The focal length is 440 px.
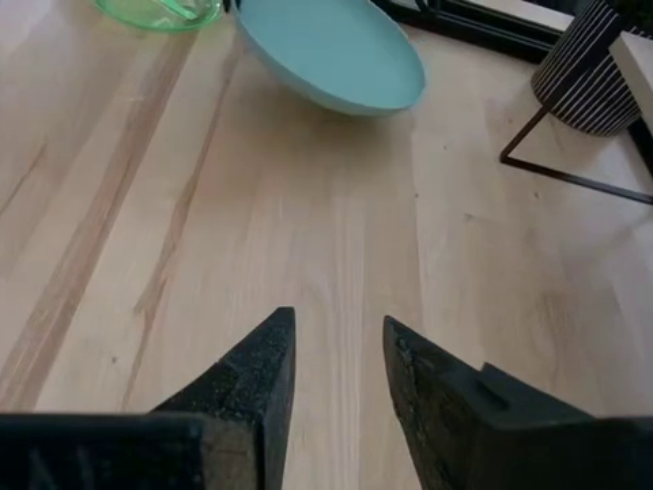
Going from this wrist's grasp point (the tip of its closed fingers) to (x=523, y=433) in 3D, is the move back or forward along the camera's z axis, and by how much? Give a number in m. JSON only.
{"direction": "back", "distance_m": 0.057}

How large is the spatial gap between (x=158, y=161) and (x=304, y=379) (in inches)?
7.98

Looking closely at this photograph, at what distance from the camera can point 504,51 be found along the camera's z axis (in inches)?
23.67

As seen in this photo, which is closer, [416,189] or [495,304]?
[495,304]

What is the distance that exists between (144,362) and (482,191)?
334 millimetres

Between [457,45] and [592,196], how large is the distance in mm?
254

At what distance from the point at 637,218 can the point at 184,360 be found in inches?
18.43

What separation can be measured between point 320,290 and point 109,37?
12.65 inches

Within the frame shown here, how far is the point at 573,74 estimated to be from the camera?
0.384m

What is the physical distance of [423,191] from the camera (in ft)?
1.344

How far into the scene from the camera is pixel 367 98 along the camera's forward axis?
1.407 feet

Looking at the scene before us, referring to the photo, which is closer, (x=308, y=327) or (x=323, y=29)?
(x=308, y=327)

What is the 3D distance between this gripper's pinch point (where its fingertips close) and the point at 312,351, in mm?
190

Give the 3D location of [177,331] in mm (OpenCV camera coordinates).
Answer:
(-94, 55, 272)

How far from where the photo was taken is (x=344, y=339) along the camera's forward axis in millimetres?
304

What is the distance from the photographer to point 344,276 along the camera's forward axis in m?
0.333

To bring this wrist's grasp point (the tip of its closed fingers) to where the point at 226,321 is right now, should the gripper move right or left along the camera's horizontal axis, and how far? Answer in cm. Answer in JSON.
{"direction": "left", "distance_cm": 6.8}

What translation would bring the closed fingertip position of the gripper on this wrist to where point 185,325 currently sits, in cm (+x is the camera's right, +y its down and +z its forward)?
(-9.2, 3.3, 16.6)

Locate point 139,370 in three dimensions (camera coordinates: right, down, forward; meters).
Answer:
(-0.111, 0.075, 0.253)

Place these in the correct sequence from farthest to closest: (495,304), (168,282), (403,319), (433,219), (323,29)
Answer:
1. (323,29)
2. (433,219)
3. (495,304)
4. (403,319)
5. (168,282)

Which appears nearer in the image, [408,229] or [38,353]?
[38,353]

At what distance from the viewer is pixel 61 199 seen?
0.299 metres

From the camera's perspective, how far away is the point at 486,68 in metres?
0.568

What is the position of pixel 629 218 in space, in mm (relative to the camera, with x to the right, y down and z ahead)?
(307, -27, 473)

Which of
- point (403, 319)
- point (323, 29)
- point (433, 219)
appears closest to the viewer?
point (403, 319)

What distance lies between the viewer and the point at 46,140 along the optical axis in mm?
323

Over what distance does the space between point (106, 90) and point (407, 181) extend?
0.912ft
